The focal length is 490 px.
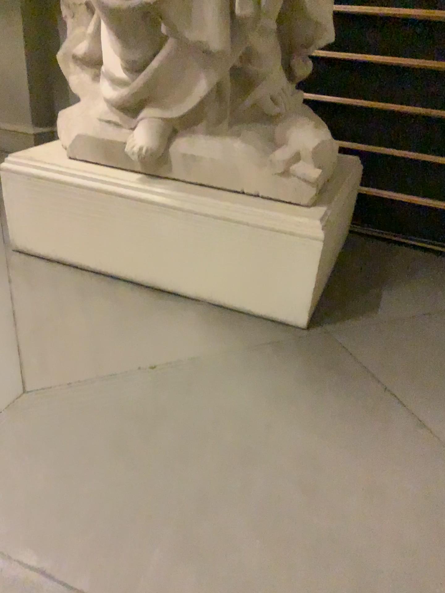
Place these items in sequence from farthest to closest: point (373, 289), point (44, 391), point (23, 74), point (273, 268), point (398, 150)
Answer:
point (23, 74), point (398, 150), point (373, 289), point (273, 268), point (44, 391)

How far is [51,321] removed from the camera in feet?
6.77

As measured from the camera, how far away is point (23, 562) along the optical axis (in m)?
1.17

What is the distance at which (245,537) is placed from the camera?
4.17 ft

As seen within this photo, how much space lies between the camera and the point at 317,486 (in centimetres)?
143

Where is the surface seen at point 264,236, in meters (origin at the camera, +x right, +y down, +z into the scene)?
(0.18, -0.22, 2.05)

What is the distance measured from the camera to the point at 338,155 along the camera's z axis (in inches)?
105

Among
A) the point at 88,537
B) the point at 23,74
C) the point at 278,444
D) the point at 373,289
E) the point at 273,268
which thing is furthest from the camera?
the point at 23,74

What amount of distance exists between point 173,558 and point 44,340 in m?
1.05

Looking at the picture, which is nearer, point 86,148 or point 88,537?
point 88,537

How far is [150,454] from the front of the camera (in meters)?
1.48

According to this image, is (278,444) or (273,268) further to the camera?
(273,268)

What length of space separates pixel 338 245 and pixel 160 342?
1077 millimetres

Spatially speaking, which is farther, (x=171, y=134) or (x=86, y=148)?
(x=86, y=148)

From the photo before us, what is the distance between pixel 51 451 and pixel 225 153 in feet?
4.42

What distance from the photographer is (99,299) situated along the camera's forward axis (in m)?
2.25

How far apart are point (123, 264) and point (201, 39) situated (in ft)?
3.58

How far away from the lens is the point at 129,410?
5.37ft

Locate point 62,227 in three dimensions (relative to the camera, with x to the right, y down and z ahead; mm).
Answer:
(-783, -311, 2426)

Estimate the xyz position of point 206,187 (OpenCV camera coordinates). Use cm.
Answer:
(-7, -45, 218)

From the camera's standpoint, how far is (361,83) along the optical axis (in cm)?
302

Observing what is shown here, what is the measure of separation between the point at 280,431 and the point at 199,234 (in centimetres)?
94

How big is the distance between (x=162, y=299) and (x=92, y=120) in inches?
36.5
